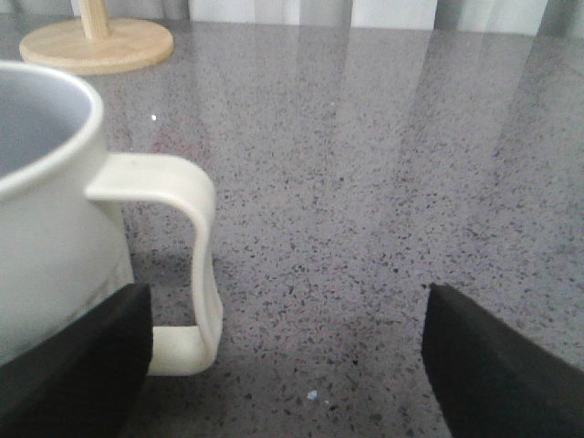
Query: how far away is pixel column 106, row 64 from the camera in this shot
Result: About 0.375 metres.
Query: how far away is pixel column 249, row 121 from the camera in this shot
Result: About 0.318 metres.
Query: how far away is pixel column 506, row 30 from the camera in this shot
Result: About 0.512 metres.
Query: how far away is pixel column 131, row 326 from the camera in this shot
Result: About 0.099 metres.
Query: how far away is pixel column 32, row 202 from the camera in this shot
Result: About 0.089 metres.
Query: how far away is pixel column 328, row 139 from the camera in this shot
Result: About 0.301 metres.
